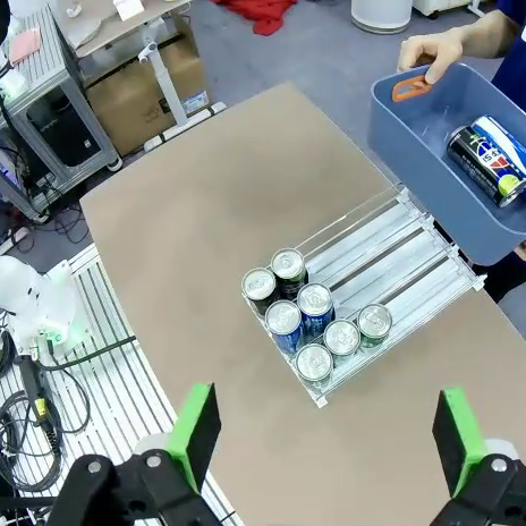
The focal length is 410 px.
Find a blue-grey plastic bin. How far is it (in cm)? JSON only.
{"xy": [423, 164], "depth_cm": 48.4}
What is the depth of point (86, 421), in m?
0.785
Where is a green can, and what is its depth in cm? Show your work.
Pixel: (374, 320)
Edges: (358, 325), (391, 325)
Apparent size = 391 − 358 = 33 px
Physical size ≈ 4.8 cm
Depth = focal length × physical size ÷ apparent size = 410 × 4.8 ÷ 33 = 59.6 cm
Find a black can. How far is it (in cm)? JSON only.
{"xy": [471, 150], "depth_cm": 49.5}
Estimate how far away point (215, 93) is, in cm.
211.7
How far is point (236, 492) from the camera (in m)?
0.619
